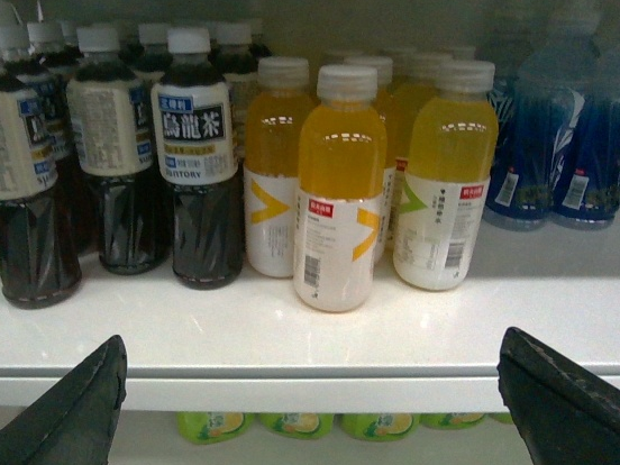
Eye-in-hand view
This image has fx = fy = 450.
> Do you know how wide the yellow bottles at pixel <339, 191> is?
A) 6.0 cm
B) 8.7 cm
A
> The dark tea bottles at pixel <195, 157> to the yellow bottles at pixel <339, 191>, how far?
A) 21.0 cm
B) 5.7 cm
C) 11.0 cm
C
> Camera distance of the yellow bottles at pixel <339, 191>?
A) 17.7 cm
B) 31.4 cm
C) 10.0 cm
B
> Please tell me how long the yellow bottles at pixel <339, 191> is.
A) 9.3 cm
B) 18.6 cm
B
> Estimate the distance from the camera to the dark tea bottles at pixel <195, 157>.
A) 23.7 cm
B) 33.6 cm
B
